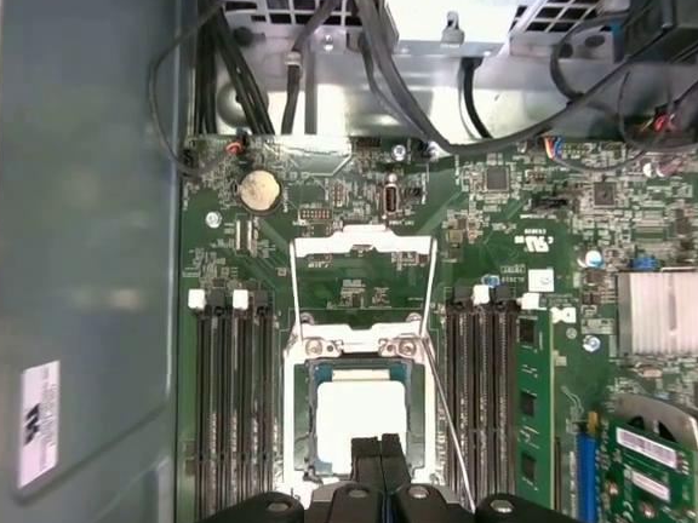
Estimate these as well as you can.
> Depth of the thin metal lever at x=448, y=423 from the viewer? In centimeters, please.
about 23.9 cm
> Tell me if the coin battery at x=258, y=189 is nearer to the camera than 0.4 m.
yep
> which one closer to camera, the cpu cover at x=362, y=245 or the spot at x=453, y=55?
the spot at x=453, y=55
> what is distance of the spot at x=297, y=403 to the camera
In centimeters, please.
about 23.7 cm
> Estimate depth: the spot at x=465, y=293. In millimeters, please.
about 230 mm
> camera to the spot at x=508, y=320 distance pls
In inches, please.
about 9.5 in
